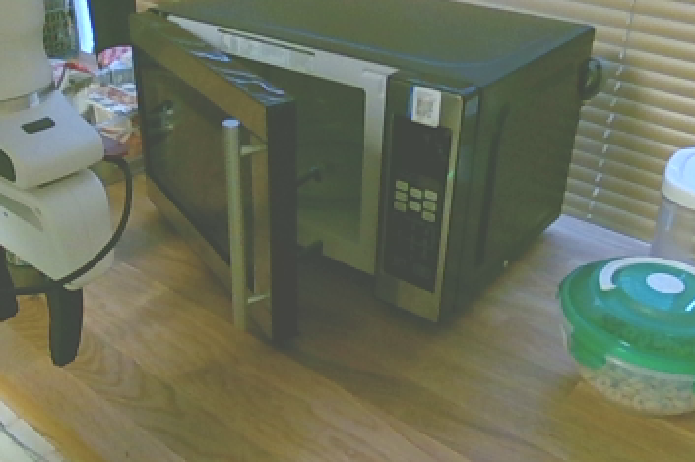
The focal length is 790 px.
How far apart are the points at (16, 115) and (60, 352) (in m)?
0.191
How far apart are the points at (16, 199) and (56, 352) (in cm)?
13.0
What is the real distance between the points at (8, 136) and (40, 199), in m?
0.045
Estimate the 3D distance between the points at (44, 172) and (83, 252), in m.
0.062
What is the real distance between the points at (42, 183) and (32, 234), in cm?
5.5
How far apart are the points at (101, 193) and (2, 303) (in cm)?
19.4
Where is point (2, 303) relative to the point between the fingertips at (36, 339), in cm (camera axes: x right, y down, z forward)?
-3.2, -2.8, 1.2
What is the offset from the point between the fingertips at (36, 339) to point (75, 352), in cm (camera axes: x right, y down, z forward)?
4.0, 0.7, -2.8
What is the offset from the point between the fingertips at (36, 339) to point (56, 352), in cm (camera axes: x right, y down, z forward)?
3.0, 0.5, -4.4
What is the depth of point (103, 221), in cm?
53.1
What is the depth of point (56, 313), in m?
0.580
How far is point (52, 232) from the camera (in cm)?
50.9
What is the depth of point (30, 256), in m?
0.554
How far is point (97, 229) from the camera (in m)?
0.529
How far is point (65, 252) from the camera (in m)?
0.515
